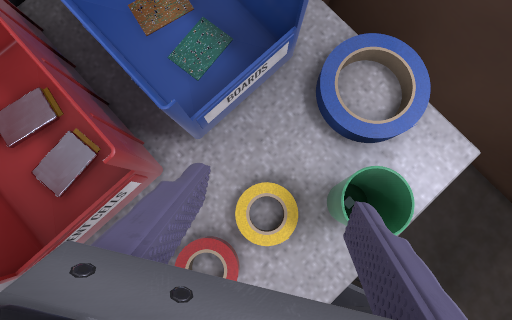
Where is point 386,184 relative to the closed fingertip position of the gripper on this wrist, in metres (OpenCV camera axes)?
(0.101, -0.003, 0.094)

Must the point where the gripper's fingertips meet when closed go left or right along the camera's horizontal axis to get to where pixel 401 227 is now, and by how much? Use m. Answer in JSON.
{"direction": "right", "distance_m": 0.100}

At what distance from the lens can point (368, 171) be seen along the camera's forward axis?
0.27 metres

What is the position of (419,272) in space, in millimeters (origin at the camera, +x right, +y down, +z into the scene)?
(60, 41, 117)

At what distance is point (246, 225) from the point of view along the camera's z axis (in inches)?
12.25

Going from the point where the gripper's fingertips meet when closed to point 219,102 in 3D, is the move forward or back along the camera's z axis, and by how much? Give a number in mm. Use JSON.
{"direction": "forward", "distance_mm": 102}

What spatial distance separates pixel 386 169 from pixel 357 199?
0.283 ft

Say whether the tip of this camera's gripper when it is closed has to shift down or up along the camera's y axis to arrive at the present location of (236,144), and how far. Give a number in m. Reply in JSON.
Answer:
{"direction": "up", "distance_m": 0.041}

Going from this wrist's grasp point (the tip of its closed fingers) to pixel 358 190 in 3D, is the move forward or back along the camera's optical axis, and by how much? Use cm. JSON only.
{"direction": "forward", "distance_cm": 14.8}

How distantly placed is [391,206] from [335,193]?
0.163ft

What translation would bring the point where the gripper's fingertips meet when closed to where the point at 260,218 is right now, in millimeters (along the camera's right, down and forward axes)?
(-8, 37, 147)

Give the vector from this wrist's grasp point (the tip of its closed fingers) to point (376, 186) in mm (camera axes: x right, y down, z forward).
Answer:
(100, 1, 114)

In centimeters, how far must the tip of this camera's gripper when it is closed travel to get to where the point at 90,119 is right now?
14.2

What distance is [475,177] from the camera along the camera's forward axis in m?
1.18

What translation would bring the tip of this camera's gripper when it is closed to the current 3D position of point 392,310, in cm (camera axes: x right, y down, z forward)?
(3.5, 2.8, -7.3)

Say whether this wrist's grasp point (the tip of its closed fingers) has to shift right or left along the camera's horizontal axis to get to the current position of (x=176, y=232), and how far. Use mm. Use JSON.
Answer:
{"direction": "left", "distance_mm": 45}

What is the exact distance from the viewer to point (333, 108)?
12.62 inches

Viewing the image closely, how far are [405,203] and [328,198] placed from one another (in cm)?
8.1

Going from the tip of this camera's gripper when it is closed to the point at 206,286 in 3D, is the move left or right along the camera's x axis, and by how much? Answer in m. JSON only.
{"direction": "left", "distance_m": 0.023}

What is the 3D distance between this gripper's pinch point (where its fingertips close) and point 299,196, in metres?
0.15
